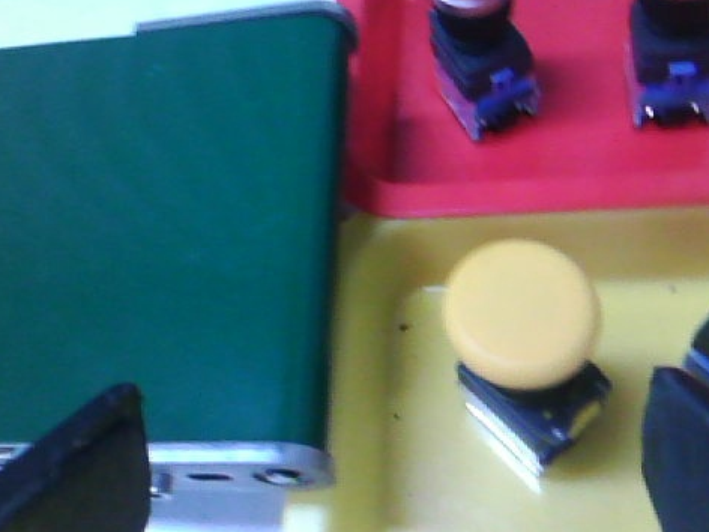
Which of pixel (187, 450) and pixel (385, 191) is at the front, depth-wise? pixel (187, 450)
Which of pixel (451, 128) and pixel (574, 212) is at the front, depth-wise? pixel (574, 212)
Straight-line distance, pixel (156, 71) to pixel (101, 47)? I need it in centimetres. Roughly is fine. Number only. 3
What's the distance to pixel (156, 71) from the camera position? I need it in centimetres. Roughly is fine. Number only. 26
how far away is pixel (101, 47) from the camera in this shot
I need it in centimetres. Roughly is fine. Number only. 27
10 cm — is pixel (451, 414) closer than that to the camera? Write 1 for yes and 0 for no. 0
